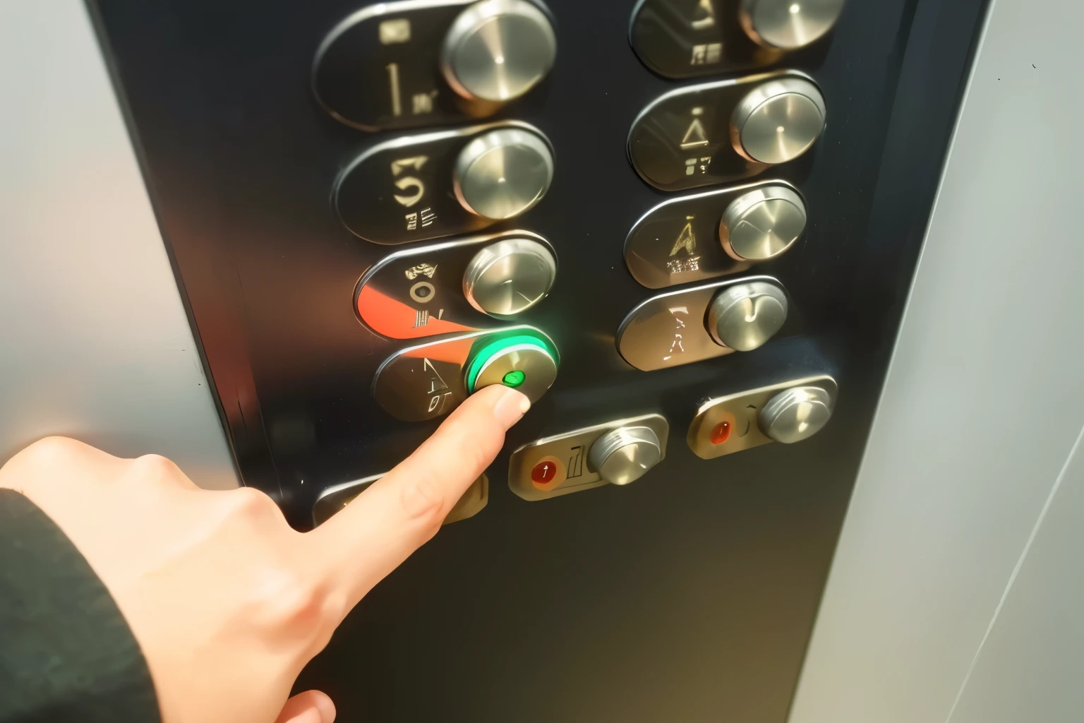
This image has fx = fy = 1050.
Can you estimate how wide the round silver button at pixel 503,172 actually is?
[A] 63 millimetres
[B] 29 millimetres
B
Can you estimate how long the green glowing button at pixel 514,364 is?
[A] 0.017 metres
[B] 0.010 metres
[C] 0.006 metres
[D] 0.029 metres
D
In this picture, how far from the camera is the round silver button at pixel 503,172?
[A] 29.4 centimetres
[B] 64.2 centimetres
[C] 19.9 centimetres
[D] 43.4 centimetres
A
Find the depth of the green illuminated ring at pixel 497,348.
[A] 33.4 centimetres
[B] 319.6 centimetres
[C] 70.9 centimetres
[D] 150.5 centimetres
A
